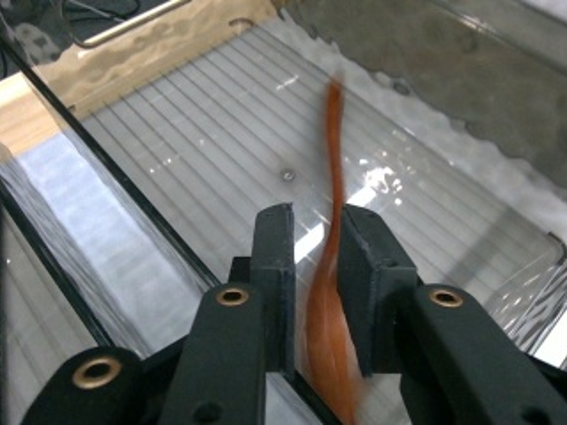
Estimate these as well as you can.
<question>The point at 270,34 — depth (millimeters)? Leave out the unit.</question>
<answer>267</answer>
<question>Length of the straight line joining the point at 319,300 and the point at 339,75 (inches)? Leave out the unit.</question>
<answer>5.8</answer>
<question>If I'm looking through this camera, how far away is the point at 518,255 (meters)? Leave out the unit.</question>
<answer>0.188</answer>
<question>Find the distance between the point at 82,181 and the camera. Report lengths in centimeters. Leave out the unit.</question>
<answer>20.7</answer>
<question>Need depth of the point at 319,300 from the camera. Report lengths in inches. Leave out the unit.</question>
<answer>6.8</answer>
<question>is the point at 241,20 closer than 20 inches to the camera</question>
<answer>Yep</answer>
